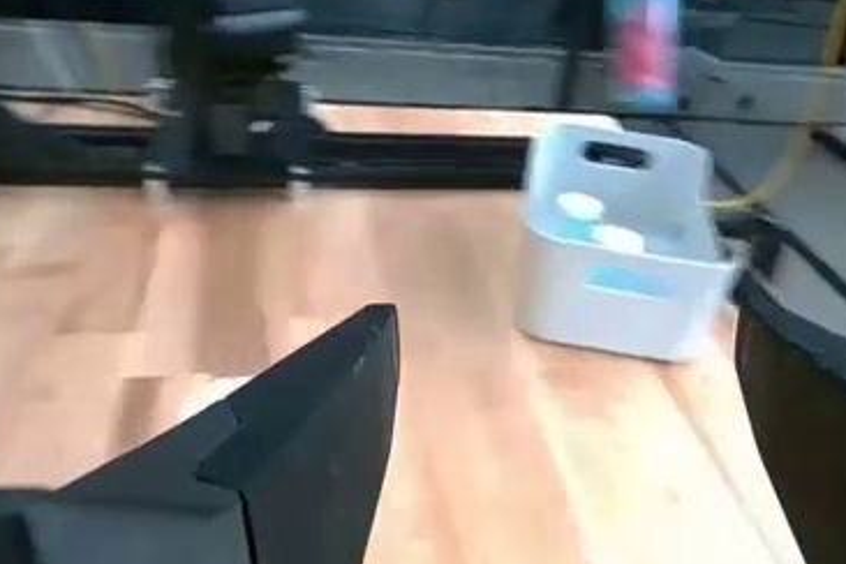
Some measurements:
Operator: Euclidean distance, fingertips → the white bin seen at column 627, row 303?
Robot: 366 millimeters.
